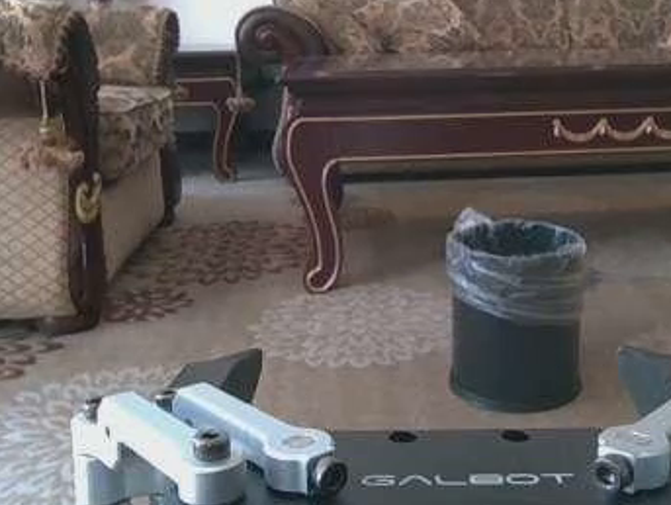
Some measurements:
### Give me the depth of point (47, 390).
Looks like 1.41 m.

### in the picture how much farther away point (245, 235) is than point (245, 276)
Around 0.35 m deeper.

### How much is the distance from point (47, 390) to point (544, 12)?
Roughly 2.71 m.

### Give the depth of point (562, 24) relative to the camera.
Around 3.31 m.

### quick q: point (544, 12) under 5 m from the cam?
Yes.

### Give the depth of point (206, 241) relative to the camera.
Maybe 2.26 m.

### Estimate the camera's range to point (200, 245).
Approximately 2.24 m.

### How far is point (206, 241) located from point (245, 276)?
They're about 0.34 m apart.

